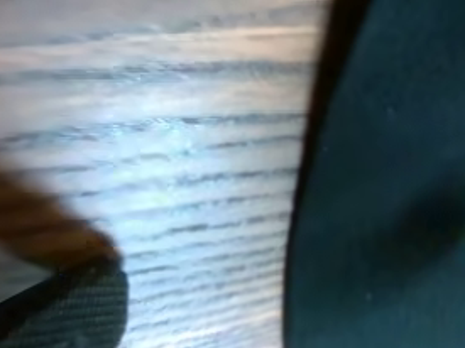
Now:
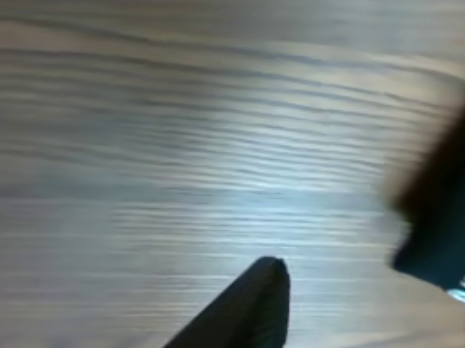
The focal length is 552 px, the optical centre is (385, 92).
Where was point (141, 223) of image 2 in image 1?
out of view
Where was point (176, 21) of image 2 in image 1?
out of view
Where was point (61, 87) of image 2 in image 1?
out of view
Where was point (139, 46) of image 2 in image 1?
out of view
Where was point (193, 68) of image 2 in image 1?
out of view
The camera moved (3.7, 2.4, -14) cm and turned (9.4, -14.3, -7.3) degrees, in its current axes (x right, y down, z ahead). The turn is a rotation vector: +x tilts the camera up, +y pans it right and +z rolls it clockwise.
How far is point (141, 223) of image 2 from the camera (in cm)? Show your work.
Match in image 1: out of view, so can't triangulate
Depth ≈ 24.8 cm
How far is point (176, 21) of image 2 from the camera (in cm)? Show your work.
Match in image 1: out of view, so can't triangulate
Depth ≈ 21.5 cm
